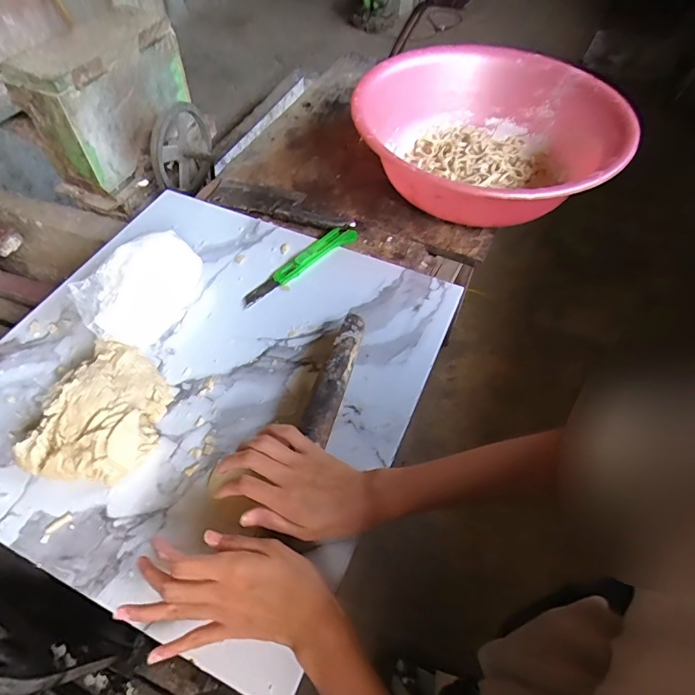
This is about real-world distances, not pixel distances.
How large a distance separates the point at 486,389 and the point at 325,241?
1.084 m

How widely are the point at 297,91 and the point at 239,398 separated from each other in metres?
2.337

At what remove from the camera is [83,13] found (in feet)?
5.073

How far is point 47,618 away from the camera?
568mm

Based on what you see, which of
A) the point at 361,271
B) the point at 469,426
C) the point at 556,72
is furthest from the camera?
the point at 469,426

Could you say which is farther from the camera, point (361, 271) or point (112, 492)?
point (361, 271)

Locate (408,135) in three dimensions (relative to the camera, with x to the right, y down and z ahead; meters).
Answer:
(0.114, -0.399, 0.831)

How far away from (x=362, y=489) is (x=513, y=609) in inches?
41.54

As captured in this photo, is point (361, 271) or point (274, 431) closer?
point (274, 431)

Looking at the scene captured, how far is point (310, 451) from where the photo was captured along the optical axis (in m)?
0.412

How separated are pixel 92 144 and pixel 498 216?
80.8 centimetres

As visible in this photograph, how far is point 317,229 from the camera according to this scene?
26.37 inches

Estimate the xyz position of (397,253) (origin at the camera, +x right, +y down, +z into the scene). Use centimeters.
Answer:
(7.4, -13.9, 65.1)

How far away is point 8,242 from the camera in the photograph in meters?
0.849

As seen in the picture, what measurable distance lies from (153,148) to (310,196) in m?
0.429

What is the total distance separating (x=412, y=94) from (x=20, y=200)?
91.2cm

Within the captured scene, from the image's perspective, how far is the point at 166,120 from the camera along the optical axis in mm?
958

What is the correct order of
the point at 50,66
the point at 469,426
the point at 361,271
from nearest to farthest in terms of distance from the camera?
the point at 361,271 → the point at 50,66 → the point at 469,426

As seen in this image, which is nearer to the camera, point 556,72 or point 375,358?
point 375,358

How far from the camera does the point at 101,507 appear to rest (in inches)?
17.10

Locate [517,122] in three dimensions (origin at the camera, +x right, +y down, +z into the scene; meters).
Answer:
(0.316, -0.420, 0.822)

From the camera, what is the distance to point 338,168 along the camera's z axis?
75.7cm

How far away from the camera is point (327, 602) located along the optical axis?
1.111 ft
